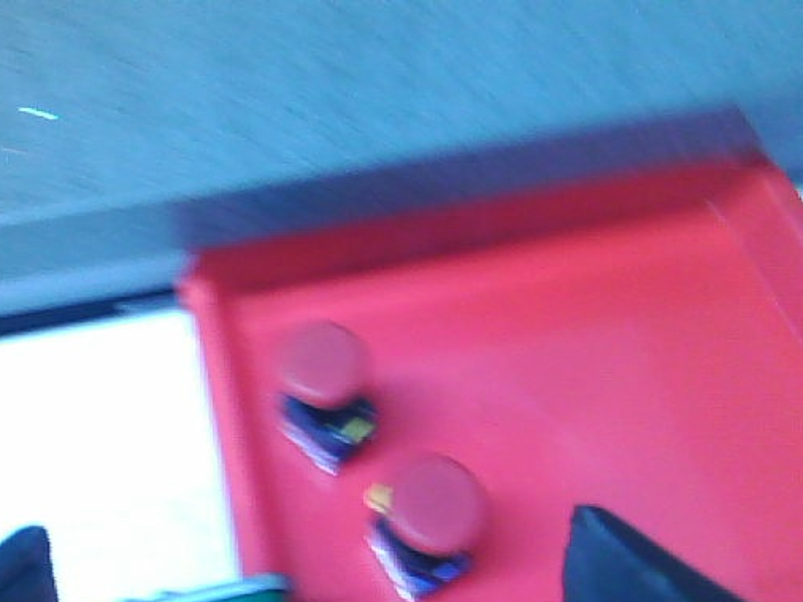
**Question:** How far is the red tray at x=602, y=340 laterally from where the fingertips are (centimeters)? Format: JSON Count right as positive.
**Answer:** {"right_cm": 15.8}

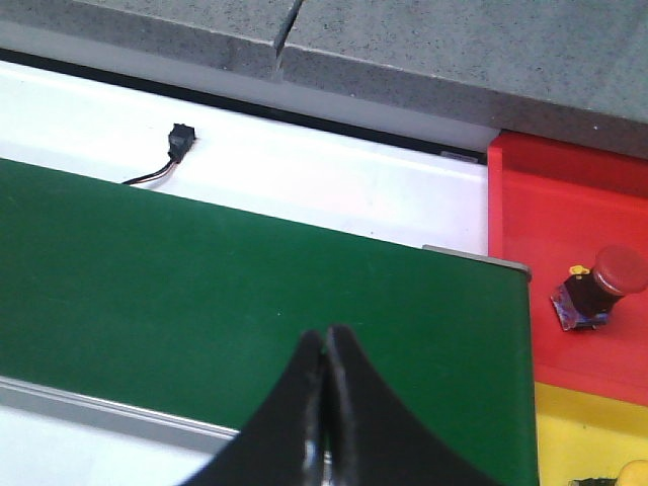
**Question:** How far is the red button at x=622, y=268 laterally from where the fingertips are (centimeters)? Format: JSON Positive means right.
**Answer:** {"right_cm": 21.0}

